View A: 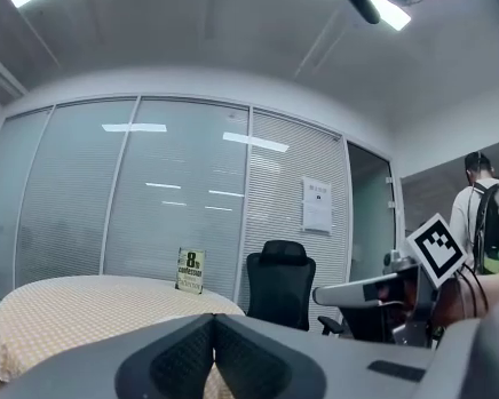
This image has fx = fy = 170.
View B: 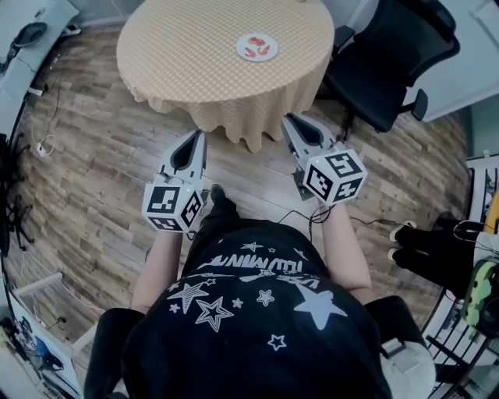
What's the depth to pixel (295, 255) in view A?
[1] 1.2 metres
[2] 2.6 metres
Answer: [1] 1.2 metres
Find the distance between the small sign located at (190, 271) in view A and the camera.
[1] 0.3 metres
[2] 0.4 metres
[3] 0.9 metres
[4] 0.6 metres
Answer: [3] 0.9 metres
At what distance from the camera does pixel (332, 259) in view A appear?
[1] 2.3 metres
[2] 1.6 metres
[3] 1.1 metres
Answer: [2] 1.6 metres
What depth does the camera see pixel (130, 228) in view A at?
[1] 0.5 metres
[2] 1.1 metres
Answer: [2] 1.1 metres
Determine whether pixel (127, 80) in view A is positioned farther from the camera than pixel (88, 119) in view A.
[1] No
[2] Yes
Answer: [2] Yes
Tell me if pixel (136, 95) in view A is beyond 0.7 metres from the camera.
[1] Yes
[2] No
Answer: [1] Yes
